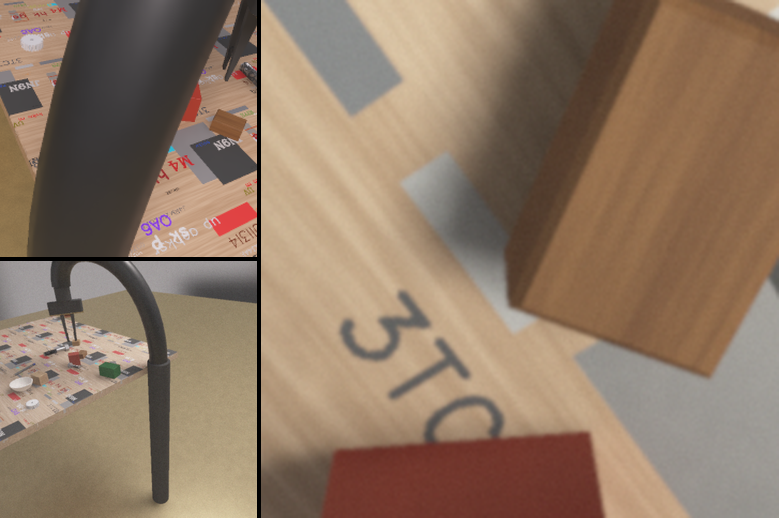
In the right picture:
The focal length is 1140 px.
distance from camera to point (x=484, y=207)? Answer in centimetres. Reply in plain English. The estimated depth of point (x=484, y=207) from the camera is 17.5 centimetres.
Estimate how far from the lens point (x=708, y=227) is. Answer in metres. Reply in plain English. The depth of point (x=708, y=227) is 0.153 metres.
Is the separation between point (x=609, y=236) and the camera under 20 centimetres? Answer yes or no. Yes
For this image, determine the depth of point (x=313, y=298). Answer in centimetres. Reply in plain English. In camera coordinates, point (x=313, y=298) has a depth of 18.0 centimetres.
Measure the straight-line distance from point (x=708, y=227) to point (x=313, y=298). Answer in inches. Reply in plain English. A straight line from point (x=708, y=227) to point (x=313, y=298) would be 2.5 inches long.
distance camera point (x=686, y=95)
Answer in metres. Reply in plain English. Measured from the camera, point (x=686, y=95) is 0.146 metres away.
